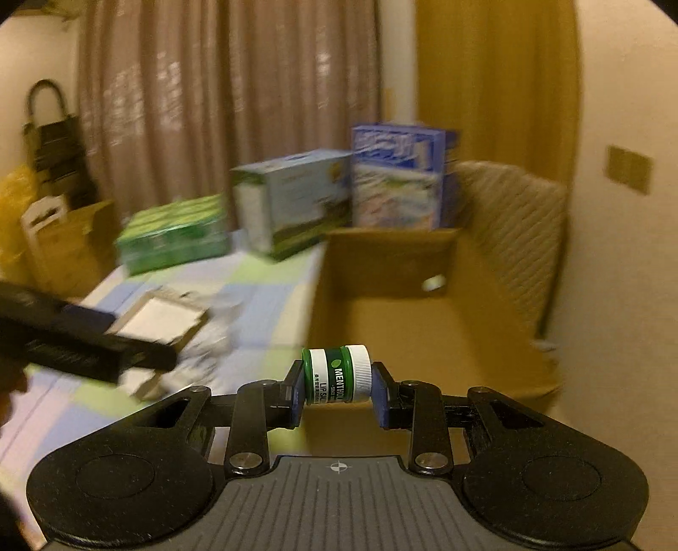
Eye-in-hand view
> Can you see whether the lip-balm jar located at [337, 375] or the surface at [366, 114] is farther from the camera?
the surface at [366, 114]
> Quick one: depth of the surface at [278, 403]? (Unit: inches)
approximately 3.7 in
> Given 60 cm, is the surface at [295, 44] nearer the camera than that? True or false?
false
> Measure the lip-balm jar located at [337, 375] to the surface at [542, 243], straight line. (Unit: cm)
approximately 82.7 cm
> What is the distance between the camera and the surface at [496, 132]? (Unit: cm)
approximately 65.4 cm
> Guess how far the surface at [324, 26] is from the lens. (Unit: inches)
approximately 42.3 in
